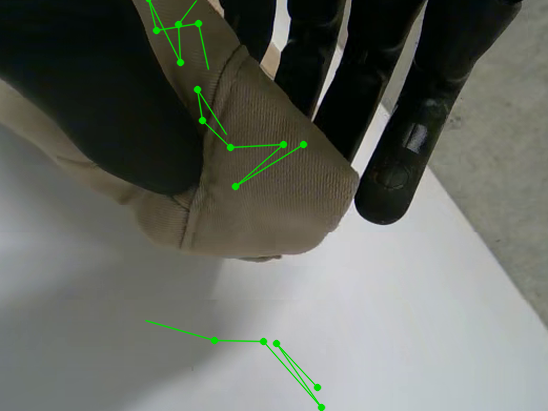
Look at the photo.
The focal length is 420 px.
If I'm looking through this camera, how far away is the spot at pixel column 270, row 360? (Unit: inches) 8.9 inches
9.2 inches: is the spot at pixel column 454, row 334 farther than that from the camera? yes
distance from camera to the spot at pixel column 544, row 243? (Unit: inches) 23.9 inches
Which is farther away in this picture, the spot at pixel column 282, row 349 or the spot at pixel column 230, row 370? the spot at pixel column 282, row 349
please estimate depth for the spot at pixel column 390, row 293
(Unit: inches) 14.0 inches
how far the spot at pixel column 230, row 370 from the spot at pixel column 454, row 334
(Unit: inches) 11.0 inches
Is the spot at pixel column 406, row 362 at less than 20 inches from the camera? yes
